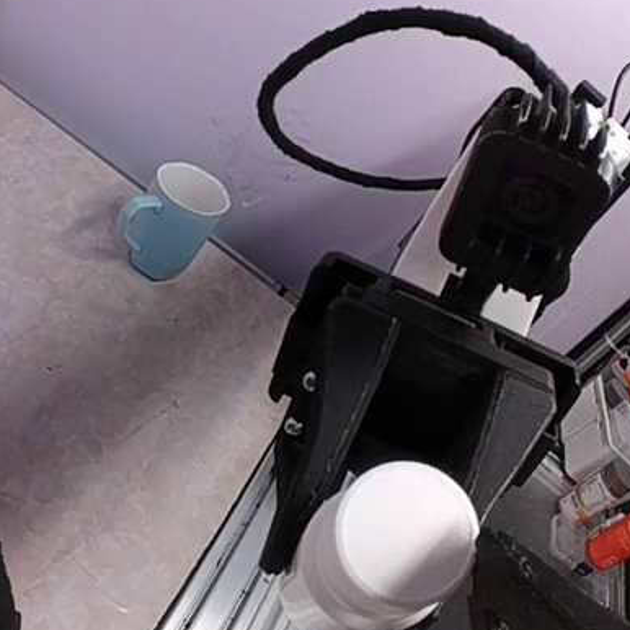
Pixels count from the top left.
finger alignment to the white bottle at <385, 550> = Right: 26 mm; up: 2 mm.
